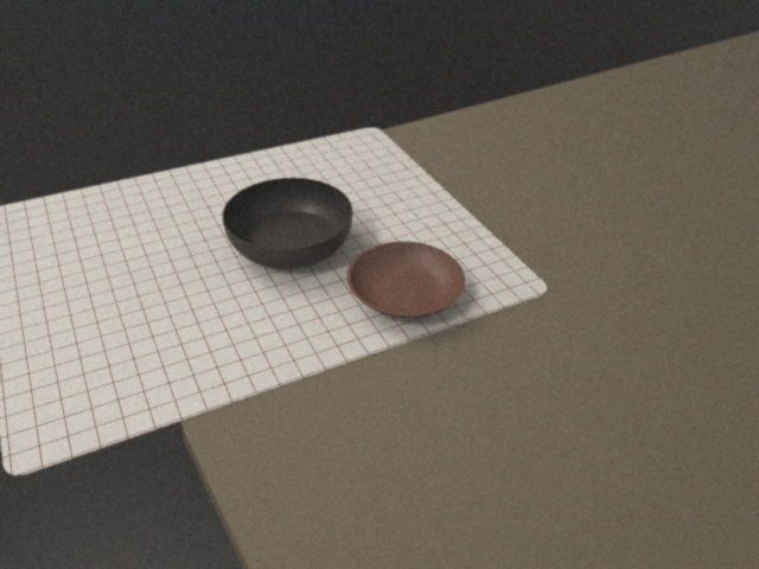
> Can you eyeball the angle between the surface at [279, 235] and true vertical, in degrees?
90°
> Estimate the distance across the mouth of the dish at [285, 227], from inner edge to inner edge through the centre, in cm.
11.0 cm
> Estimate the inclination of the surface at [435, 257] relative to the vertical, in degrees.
43°
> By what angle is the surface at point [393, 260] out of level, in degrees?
36°
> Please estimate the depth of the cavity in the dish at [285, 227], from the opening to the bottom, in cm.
2.9 cm
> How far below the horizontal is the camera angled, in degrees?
40°
